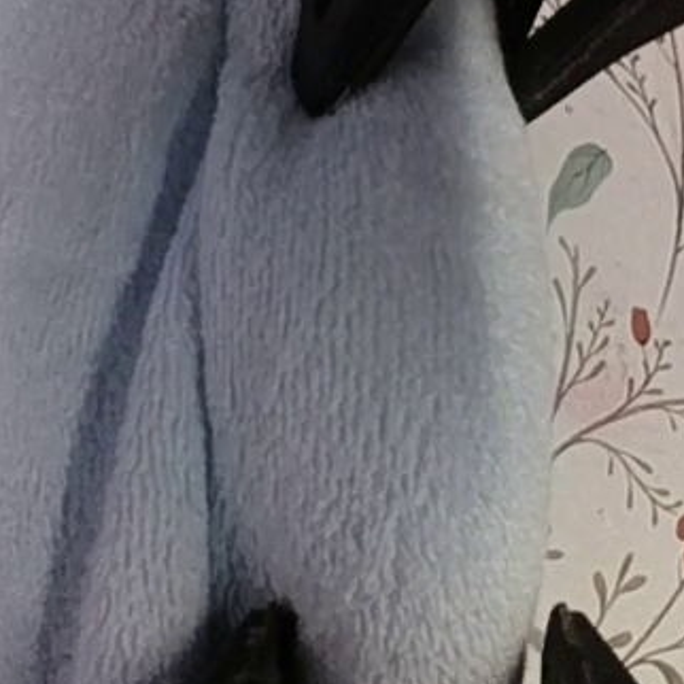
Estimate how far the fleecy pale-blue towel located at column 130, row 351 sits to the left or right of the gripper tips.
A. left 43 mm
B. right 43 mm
A. left 43 mm
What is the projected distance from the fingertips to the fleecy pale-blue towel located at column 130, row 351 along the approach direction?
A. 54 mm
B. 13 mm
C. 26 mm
C. 26 mm
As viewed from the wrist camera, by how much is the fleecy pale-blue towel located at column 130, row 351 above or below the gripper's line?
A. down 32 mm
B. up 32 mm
B. up 32 mm
